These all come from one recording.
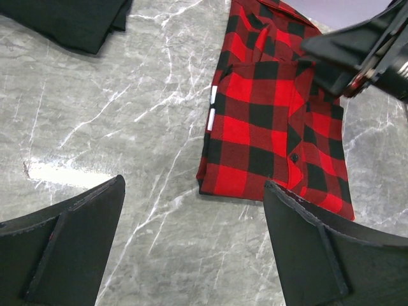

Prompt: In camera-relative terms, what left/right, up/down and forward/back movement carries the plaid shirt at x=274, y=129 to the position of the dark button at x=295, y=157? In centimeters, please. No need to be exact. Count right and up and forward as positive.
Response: [3, -4, -1]

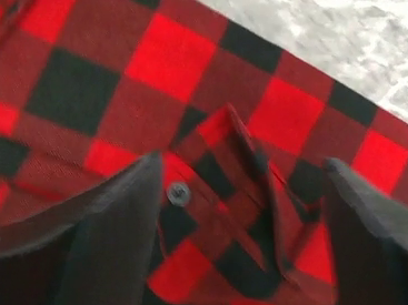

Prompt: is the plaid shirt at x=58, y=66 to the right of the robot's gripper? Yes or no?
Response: no

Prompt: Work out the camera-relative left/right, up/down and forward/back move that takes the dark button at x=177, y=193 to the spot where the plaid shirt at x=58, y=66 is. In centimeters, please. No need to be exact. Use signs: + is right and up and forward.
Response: [-6, 7, -1]

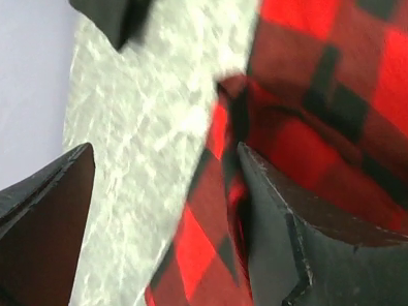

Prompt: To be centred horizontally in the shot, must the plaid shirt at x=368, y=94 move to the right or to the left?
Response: left

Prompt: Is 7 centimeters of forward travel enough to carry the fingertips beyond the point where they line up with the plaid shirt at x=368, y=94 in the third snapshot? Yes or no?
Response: yes

